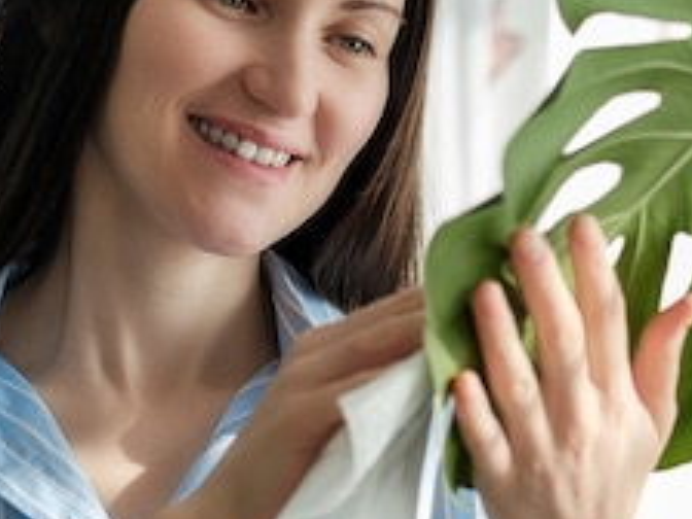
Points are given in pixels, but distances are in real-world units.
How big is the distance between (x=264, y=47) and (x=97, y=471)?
10.4 inches

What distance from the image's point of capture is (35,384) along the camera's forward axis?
1277 mm

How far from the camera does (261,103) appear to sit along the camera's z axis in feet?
3.63

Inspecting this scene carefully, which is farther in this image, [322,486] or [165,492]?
[165,492]

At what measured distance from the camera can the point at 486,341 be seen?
2.60ft

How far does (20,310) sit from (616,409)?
1.76ft

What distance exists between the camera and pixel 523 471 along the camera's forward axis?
0.83 metres

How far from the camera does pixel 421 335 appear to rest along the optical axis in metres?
0.85

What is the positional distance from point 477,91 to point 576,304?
1679 millimetres

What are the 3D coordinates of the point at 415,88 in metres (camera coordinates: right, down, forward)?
(0.04, -0.09, 1.28)

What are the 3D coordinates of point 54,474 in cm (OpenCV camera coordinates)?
(-14, 11, 121)

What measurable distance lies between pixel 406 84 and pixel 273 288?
0.42ft

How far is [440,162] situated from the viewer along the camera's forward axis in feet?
8.16

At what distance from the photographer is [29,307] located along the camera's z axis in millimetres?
1302

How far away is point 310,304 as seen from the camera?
1.27 metres

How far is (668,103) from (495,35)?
1.59 meters

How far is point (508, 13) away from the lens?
2.53 m

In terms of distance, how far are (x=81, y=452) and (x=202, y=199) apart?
0.68 ft

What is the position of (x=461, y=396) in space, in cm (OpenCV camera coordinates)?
(4, 4, 79)

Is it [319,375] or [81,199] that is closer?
[319,375]
